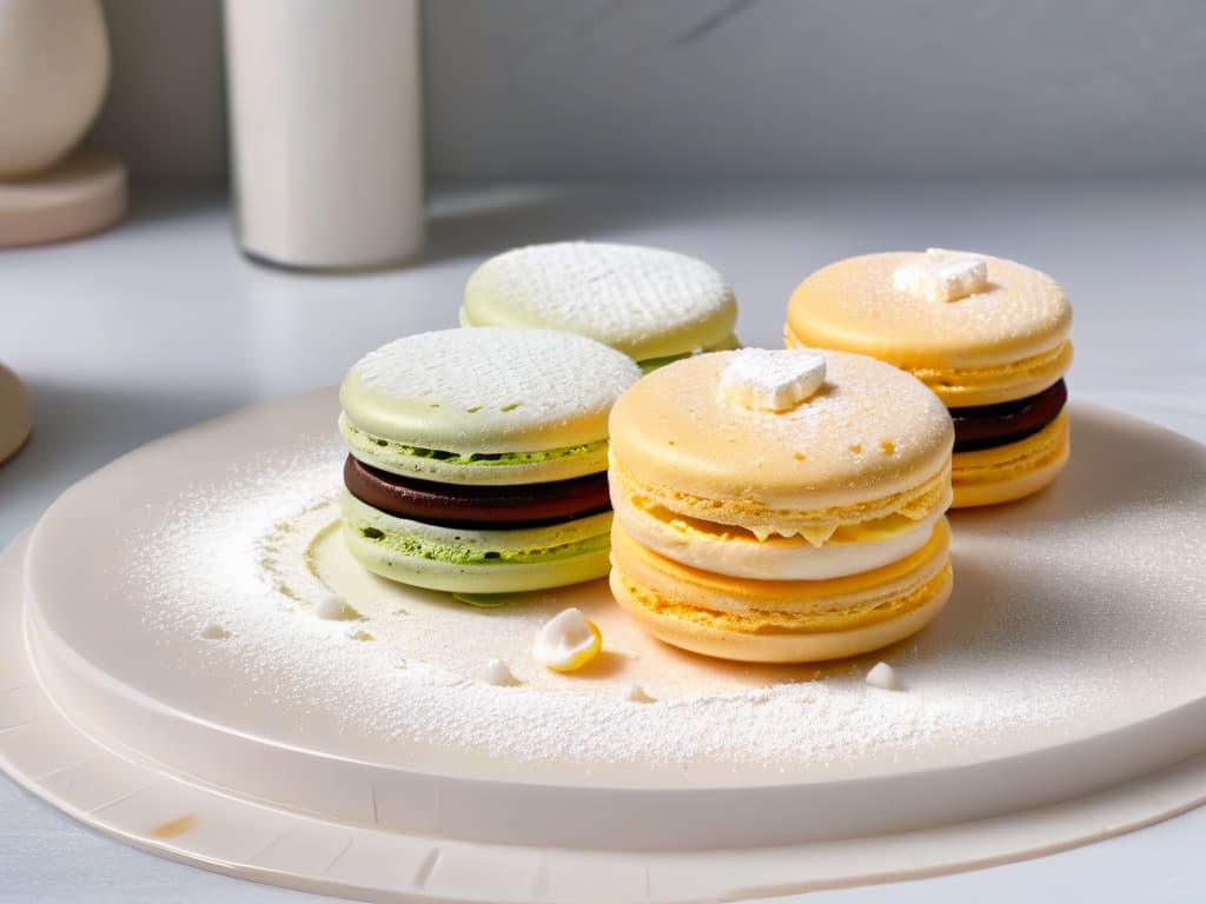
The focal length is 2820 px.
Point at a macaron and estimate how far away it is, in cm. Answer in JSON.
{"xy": [782, 505], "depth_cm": 37.9}
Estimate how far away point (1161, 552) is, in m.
0.425
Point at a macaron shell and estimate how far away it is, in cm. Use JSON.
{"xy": [787, 449], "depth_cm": 38.4}
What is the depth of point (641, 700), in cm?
38.4
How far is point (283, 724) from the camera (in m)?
0.374
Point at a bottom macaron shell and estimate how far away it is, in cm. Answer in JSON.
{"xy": [780, 605], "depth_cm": 38.7}
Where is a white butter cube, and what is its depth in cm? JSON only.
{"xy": [772, 378], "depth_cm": 39.6}
